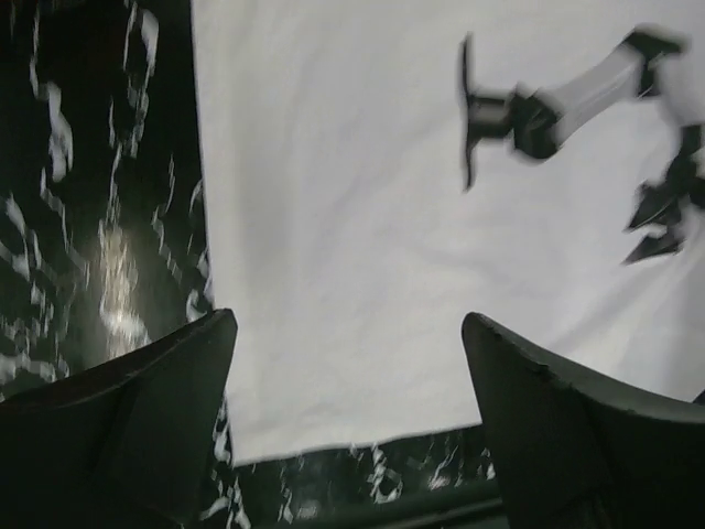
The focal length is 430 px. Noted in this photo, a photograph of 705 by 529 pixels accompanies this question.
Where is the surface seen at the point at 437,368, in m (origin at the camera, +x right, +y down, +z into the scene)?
(0.072, 0.086, 0.371)

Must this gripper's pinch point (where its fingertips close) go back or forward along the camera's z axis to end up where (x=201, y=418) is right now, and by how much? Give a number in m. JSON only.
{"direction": "back", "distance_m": 0.034}

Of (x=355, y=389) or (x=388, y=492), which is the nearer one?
(x=355, y=389)

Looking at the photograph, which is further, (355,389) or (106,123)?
(355,389)

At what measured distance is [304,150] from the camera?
0.311 metres

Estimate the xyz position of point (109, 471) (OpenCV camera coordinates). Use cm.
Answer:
(-4.2, 3.5, 7.3)

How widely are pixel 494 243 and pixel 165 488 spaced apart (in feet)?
1.069

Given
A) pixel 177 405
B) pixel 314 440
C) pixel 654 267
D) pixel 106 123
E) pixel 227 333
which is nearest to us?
pixel 177 405

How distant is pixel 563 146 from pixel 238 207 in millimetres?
283

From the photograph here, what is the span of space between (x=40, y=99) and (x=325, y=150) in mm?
181

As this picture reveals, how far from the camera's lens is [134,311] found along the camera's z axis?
293 millimetres

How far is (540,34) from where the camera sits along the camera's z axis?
13.93 inches

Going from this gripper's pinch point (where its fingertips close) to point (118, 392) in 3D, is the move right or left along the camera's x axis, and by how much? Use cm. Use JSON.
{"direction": "left", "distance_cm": 4.0}

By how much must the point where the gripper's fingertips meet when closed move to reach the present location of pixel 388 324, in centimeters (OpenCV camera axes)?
(3.0, 2.6, 20.2)

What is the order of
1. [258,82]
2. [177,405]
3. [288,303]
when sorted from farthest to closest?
[288,303], [258,82], [177,405]

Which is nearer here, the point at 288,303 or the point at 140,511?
the point at 140,511

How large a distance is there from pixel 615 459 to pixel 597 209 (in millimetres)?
391

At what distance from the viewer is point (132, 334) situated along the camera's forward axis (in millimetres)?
295

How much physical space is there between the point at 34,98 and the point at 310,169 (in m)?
0.175

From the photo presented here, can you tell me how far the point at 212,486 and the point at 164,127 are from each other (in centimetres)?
26.5

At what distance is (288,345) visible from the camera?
0.329 meters

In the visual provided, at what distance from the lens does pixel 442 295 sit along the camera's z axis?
36.2cm

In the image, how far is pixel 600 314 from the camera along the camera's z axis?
41.6cm

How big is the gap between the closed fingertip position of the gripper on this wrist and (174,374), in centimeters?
6.5

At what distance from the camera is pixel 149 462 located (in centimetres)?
8.7

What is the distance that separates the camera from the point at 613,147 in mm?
392

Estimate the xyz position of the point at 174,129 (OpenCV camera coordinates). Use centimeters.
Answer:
(-12.0, -9.3, 28.5)
